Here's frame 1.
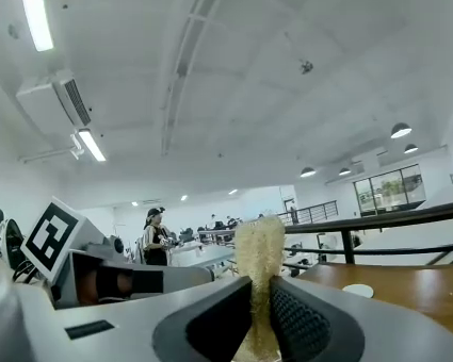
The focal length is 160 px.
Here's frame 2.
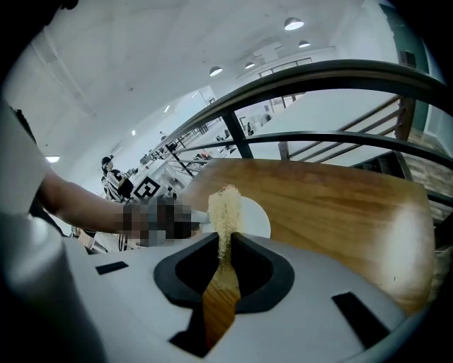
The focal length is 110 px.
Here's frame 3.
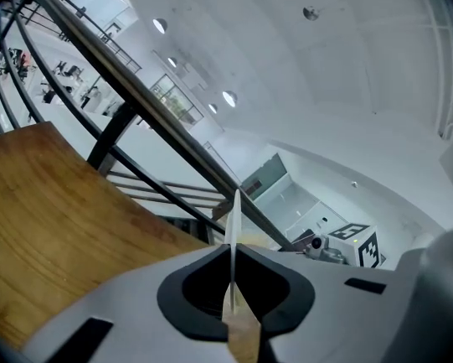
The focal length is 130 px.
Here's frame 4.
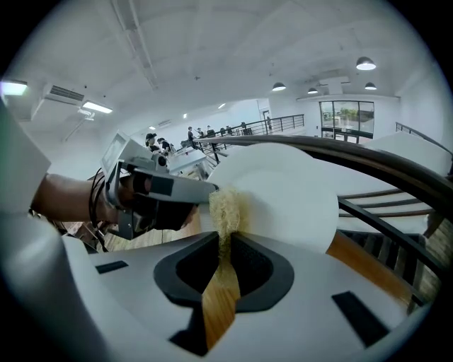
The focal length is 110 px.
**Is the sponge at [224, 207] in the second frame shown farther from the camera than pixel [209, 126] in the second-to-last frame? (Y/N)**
N.

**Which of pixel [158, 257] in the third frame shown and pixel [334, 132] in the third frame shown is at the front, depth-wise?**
Pixel [158, 257] in the third frame shown.

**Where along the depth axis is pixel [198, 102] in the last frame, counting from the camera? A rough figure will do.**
3.9m.

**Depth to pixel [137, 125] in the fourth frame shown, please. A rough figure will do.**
3.8m.

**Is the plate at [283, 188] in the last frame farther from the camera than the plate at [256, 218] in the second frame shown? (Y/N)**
N.

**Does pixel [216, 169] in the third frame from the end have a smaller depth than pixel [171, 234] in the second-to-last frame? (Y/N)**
N.

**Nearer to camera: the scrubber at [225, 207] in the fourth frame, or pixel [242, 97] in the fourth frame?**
The scrubber at [225, 207] in the fourth frame.

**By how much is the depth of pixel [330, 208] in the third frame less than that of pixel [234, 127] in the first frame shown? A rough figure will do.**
1.6m.

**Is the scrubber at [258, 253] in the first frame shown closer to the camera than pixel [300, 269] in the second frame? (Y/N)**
N.

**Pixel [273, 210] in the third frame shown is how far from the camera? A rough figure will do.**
4.1m.

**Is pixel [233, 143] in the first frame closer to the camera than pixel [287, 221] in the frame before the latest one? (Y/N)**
N.

